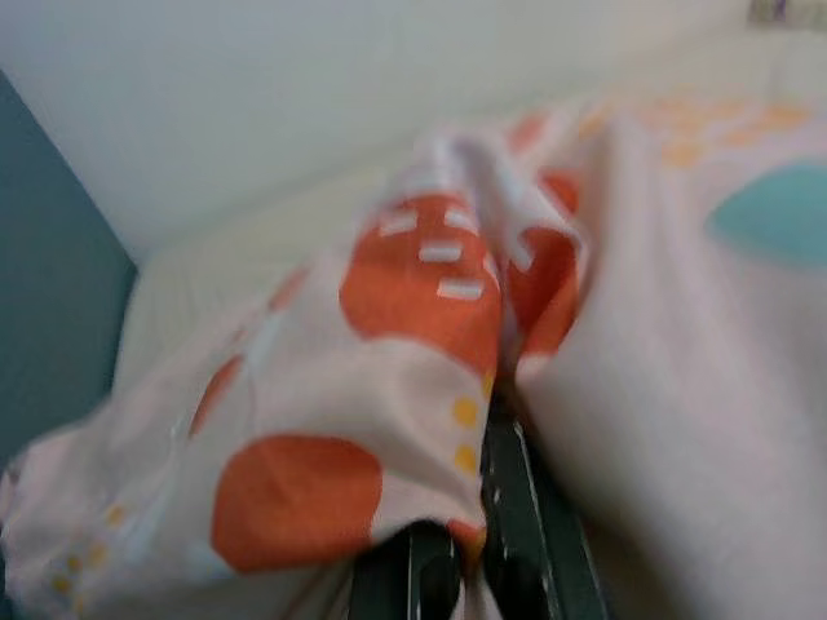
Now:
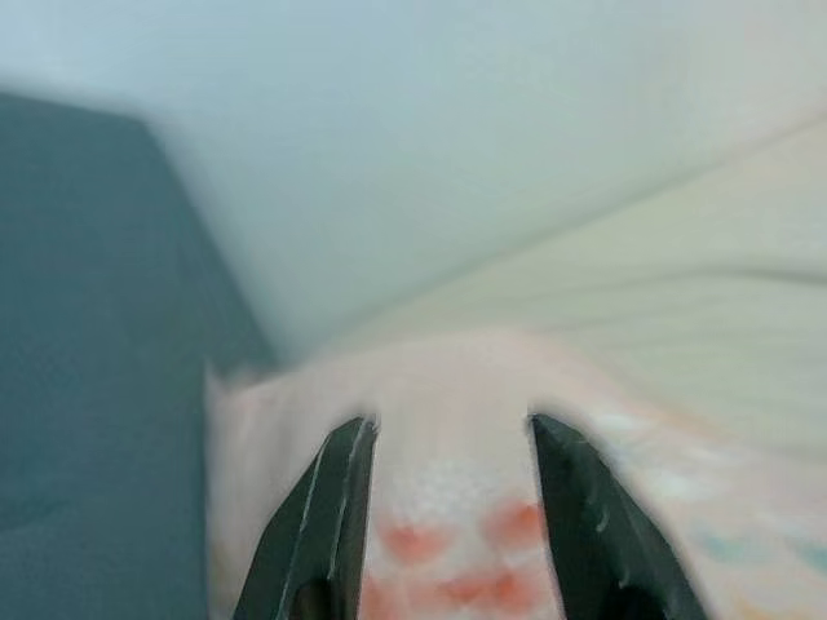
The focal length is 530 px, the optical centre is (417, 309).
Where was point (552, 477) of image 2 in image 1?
on the gripper
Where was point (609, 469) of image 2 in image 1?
on the gripper
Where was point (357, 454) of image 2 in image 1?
on the gripper
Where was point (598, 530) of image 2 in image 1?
on the gripper
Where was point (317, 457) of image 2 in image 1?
on the gripper
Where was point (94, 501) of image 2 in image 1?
out of view
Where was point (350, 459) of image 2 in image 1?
on the gripper
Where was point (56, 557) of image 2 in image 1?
out of view
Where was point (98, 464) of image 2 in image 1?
out of view
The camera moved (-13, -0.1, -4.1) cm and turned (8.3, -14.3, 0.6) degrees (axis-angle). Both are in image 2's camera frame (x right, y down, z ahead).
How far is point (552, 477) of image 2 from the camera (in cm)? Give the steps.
Same point in image 1: it moves with the camera, so can't triangulate
Depth: about 9.8 cm
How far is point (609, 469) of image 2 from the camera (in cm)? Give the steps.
Same point in image 1: it moves with the camera, so can't triangulate
Depth: about 8.7 cm
